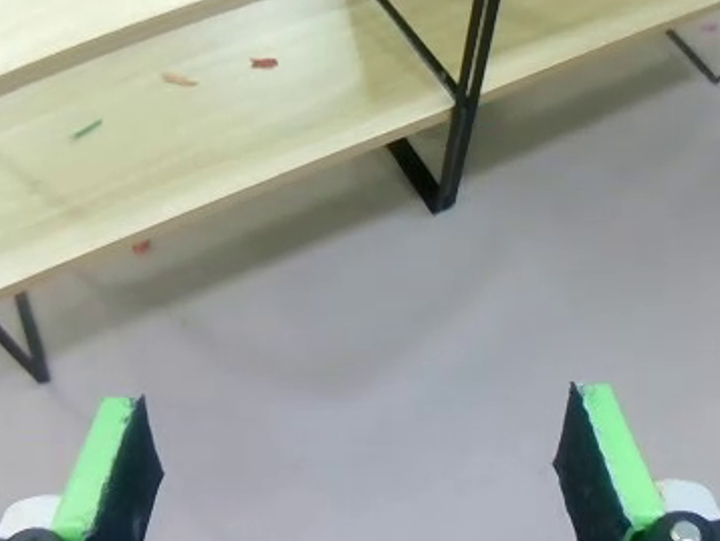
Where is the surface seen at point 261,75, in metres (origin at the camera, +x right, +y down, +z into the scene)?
(-0.081, -0.159, 0.580)

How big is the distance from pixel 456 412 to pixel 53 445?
1.161 ft

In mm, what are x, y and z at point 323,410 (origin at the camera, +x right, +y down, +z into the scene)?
(-31, 120, 619)

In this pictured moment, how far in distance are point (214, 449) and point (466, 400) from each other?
0.721 feet

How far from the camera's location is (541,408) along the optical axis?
2.046ft

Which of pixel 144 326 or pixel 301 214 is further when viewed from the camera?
pixel 301 214

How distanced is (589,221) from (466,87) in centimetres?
23.7

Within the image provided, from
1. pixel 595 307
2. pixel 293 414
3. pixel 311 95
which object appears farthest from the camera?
pixel 595 307

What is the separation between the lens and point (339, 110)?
56.4cm

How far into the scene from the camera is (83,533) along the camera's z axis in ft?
0.323

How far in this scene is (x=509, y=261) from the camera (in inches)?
27.05

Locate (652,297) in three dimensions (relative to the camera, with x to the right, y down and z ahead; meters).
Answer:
(0.284, 0.030, 0.674)

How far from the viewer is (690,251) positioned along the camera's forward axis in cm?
69.8

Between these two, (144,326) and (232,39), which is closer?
(232,39)

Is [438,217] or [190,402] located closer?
[190,402]

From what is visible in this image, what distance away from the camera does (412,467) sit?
0.599 metres

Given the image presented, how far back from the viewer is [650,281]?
2.237ft

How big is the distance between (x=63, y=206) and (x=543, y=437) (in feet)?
1.435

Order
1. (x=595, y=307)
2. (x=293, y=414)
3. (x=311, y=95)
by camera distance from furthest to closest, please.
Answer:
(x=595, y=307) → (x=293, y=414) → (x=311, y=95)

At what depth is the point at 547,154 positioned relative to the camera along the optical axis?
0.744 m

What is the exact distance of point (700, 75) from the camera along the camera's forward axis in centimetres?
80.7

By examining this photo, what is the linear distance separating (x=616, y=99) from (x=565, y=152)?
0.347 ft

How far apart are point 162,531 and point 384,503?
18.5cm
